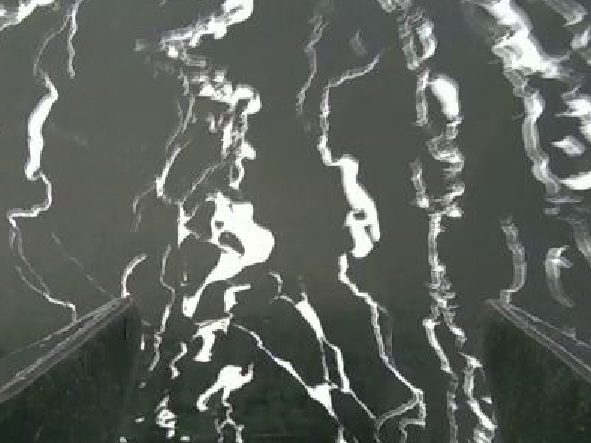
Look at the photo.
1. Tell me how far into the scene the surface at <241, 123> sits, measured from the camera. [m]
0.282 m
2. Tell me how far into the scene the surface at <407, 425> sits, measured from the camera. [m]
0.208 m
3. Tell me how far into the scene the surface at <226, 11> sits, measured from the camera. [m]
0.326 m
